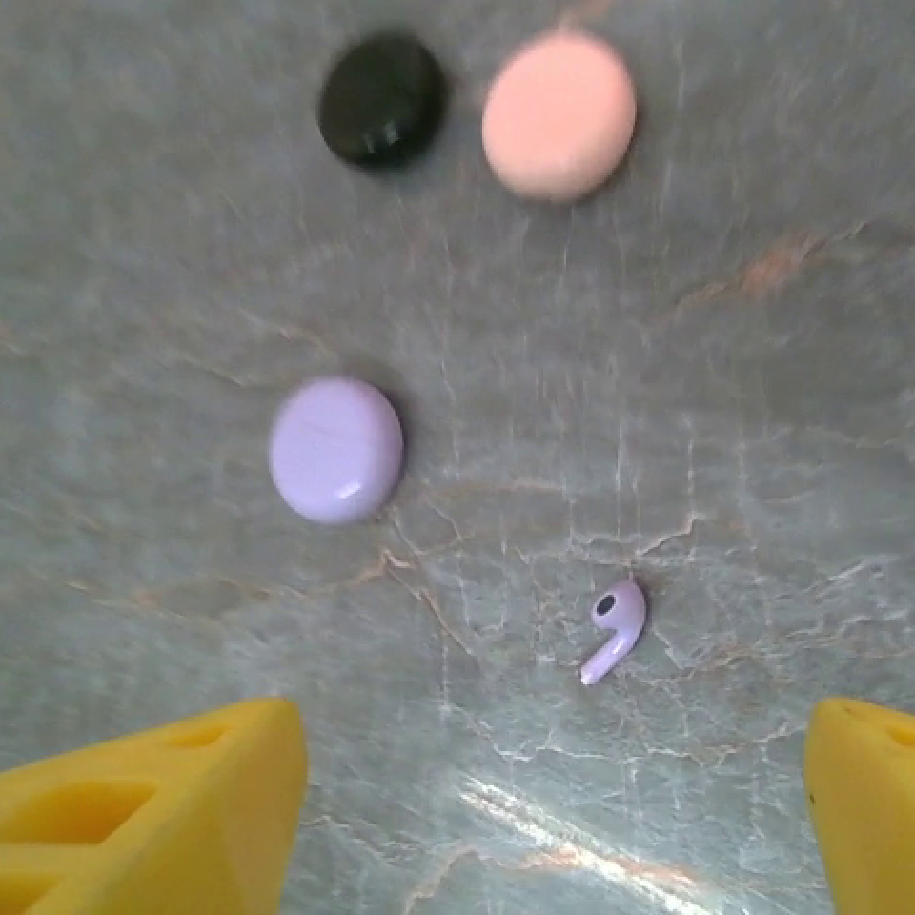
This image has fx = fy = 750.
1. Which way could the small round lilac disc near [338, 437] slide in the image and risk hitting the pink disc near [563, 100], left or right?
right
2. If the lilac earbud near [616, 610] were pushed directly away from the centre of the photo, which way would it move in the image, right or left?
right
3. If the lilac earbud near [616, 610] had to be moved to sit on the centre marker, should it go left or right?
left
4. To guide a person at the camera from the small round lilac disc near [338, 437] to the pink disc near [563, 100], do I say go right or left?
right
